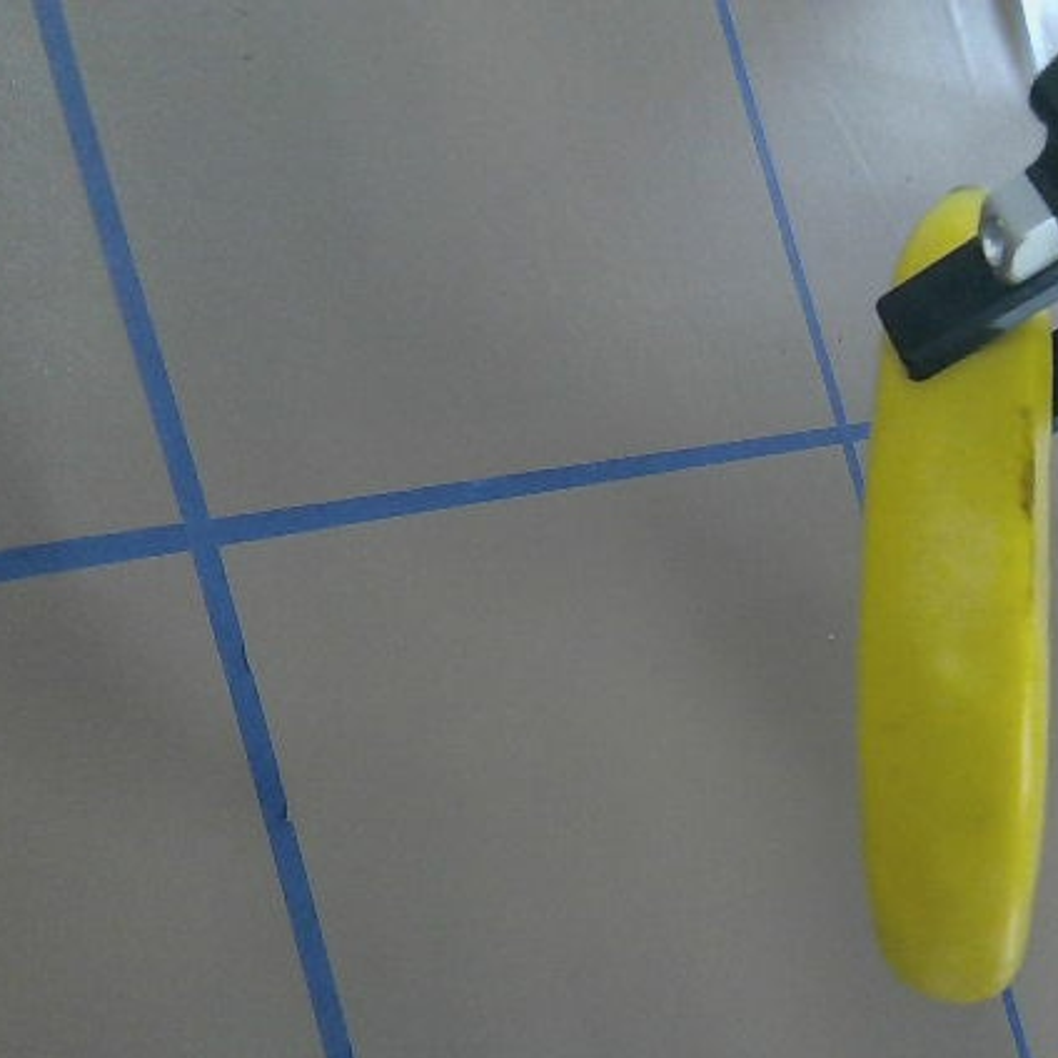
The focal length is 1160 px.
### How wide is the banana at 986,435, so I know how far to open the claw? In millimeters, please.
40 millimeters

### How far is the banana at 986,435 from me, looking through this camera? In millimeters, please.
252 millimeters

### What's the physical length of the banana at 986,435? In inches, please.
6.0 inches

